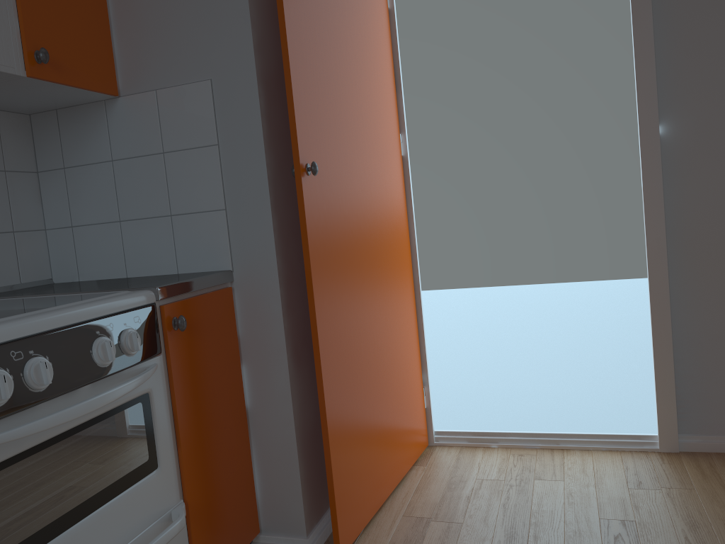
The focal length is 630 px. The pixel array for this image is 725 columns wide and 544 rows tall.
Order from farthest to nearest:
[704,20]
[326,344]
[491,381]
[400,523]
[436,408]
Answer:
1. [491,381]
2. [436,408]
3. [704,20]
4. [400,523]
5. [326,344]

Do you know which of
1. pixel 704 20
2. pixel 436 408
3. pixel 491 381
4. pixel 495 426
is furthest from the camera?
pixel 491 381

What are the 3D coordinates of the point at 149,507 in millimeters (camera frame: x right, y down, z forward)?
(-438, 545, 1411)

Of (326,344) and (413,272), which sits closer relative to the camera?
(326,344)

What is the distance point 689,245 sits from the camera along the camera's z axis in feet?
7.40

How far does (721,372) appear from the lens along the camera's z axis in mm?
2267

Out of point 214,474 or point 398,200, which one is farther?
point 398,200

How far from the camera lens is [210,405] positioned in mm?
1677

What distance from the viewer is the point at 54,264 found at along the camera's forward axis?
205 centimetres

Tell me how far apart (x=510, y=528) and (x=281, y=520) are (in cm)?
69

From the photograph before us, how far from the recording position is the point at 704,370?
2283 millimetres

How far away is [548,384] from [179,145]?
6.04 m

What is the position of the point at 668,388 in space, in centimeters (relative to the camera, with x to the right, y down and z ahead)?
(119, 45, 230)

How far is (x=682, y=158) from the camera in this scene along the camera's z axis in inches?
88.0

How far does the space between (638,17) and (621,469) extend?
159cm

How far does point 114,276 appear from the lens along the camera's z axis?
1972mm

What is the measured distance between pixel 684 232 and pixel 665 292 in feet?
0.73

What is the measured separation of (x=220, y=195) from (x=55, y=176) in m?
0.60

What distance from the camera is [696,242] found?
2.25m

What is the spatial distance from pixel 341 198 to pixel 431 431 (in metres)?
1.18

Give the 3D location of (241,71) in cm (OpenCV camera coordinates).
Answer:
(-29, -54, 176)

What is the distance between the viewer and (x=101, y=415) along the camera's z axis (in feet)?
4.25

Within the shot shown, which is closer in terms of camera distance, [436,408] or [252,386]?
[252,386]
